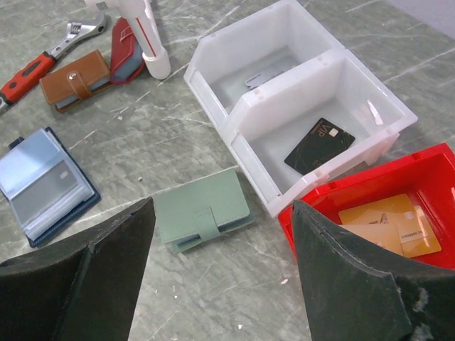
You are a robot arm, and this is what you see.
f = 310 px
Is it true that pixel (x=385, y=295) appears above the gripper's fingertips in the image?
No.
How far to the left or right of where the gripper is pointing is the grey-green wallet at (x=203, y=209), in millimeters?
29 mm left.
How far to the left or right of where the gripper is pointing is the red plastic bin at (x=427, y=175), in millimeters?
219 mm right.
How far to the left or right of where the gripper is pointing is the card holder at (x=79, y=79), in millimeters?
230 mm left.
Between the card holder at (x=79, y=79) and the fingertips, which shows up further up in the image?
The card holder at (x=79, y=79).
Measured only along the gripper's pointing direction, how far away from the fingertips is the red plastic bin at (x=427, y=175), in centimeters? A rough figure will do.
About 13 cm.
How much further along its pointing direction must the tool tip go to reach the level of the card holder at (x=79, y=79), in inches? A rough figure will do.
About 13 in.
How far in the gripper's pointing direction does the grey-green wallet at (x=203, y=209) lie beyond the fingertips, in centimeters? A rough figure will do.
About 11 cm.
